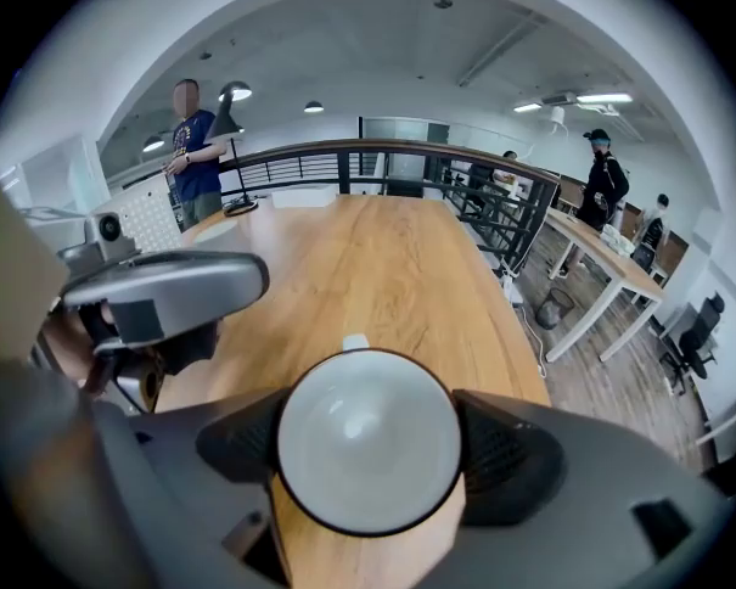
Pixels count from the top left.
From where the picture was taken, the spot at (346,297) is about 0.255 m away.
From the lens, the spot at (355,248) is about 0.357 m away.
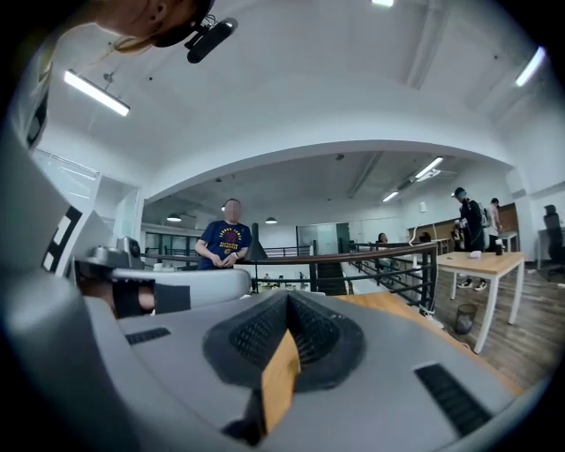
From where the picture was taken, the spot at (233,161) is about 1.495 m away.
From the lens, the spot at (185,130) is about 1.859 m away.
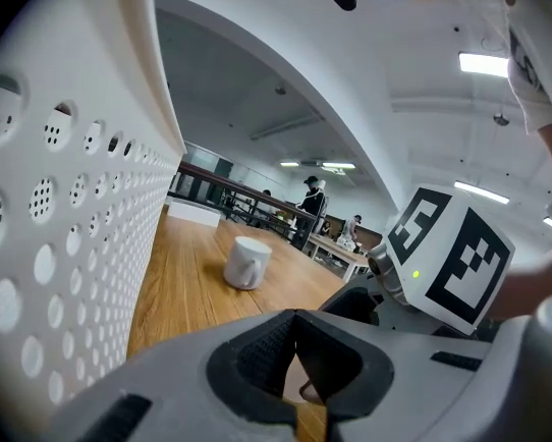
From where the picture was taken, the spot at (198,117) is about 4.830 m away.
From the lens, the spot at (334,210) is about 5.554 m away.
